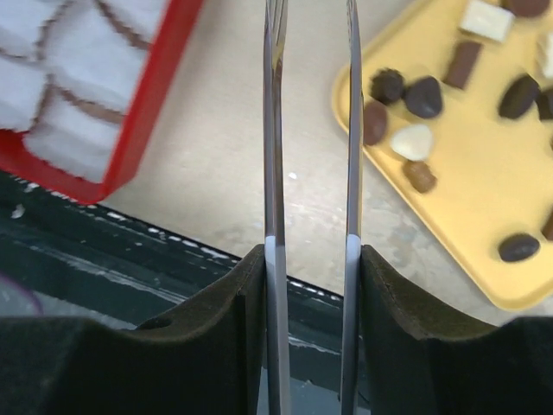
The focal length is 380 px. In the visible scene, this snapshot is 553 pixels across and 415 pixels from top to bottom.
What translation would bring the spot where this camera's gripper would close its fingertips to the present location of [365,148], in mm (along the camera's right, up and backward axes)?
(62, 69, -171)

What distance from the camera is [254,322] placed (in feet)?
0.325

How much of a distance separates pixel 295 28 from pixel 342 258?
209mm

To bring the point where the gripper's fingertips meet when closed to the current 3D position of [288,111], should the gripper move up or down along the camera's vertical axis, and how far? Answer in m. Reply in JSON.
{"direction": "up", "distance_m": 0.098}

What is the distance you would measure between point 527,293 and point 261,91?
1.106 feet

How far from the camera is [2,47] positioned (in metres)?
0.300

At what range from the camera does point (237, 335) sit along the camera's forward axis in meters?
0.079

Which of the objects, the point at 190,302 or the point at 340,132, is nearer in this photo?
the point at 190,302

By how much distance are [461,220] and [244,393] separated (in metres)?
0.316

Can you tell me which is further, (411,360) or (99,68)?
(99,68)

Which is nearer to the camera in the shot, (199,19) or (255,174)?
(199,19)

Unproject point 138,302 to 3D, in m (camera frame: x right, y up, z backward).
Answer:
(-0.136, -0.094, -0.388)

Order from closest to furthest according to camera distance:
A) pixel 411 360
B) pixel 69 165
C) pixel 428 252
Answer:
pixel 411 360 → pixel 69 165 → pixel 428 252

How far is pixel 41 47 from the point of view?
0.988ft

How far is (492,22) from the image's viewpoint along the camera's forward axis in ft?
0.873

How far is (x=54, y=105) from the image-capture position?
1.061ft

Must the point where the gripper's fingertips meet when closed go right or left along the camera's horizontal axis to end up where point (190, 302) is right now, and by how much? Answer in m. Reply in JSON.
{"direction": "left", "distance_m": 0.036}

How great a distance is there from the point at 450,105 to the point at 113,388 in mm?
330

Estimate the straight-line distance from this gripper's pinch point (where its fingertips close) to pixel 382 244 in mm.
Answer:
229

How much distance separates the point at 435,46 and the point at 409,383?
300 mm

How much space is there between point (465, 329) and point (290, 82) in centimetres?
27.8

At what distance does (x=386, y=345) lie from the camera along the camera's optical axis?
0.255 ft

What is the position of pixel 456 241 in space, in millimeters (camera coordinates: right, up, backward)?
(176, -33, -350)

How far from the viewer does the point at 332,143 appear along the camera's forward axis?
327 mm

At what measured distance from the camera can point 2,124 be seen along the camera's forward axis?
1.053 ft

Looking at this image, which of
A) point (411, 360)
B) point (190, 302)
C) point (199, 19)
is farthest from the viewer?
point (199, 19)

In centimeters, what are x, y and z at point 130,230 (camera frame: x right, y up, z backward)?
(-13.5, -2.2, -36.7)
